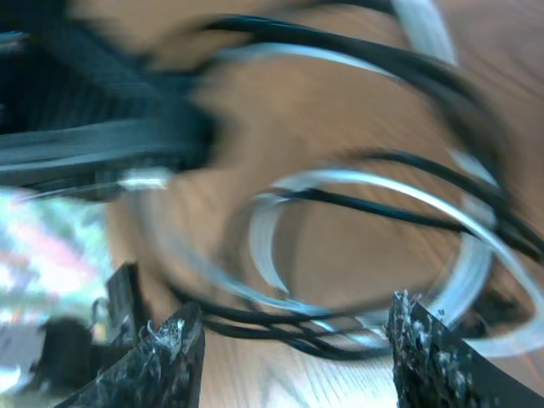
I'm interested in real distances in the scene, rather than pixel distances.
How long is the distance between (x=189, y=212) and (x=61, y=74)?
1.865 ft

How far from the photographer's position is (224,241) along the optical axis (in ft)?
1.868

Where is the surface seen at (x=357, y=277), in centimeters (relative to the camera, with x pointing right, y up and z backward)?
(9.6, -8.2, -40.7)

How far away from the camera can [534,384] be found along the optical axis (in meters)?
0.274

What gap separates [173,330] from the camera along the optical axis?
0.088m

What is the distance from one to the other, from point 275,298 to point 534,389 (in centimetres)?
27.7

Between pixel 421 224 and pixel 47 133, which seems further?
pixel 421 224

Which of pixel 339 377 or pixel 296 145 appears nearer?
pixel 339 377

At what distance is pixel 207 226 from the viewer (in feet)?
2.007

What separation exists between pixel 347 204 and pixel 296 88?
255 mm

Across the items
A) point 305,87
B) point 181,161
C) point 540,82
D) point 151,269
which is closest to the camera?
point 181,161

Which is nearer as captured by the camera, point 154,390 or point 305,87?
point 154,390

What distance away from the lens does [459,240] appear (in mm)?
352

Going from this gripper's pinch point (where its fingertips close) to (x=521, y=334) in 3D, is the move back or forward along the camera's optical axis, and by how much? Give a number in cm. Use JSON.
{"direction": "forward", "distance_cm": 19.7}

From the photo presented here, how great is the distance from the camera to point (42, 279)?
109.1 cm

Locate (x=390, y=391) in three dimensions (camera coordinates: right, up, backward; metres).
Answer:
(0.111, -0.176, -0.338)

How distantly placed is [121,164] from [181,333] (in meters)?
0.046

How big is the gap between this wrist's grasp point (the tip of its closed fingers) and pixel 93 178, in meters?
0.074

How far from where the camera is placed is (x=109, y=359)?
52.6 cm

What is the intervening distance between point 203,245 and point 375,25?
0.436 metres

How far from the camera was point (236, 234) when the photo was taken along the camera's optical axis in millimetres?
561

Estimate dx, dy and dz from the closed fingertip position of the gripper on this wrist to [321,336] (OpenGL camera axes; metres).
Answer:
(0.051, -0.112, -0.311)

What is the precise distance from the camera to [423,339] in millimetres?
74

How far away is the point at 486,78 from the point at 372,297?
277mm

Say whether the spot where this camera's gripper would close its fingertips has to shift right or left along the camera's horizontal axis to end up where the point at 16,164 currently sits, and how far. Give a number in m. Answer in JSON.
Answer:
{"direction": "left", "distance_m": 0.073}

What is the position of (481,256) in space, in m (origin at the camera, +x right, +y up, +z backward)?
(0.196, -0.049, -0.334)

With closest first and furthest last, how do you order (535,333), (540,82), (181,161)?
(181,161), (535,333), (540,82)
